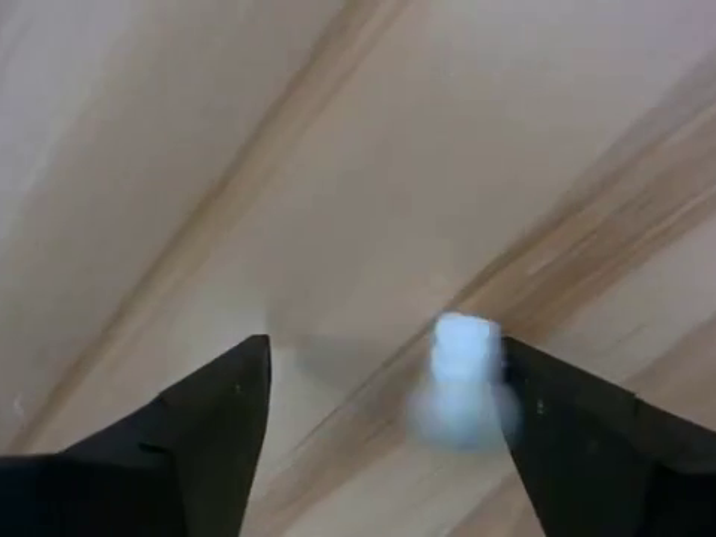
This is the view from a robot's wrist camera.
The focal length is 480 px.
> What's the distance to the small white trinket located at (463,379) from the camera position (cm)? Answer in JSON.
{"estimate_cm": 11.6}
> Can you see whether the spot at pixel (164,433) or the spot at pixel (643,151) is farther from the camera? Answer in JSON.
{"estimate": "spot at pixel (643,151)"}
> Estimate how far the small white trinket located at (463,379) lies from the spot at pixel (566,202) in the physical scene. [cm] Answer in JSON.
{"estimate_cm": 4.6}
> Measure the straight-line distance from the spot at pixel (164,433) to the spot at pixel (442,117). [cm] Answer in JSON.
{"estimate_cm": 7.5}
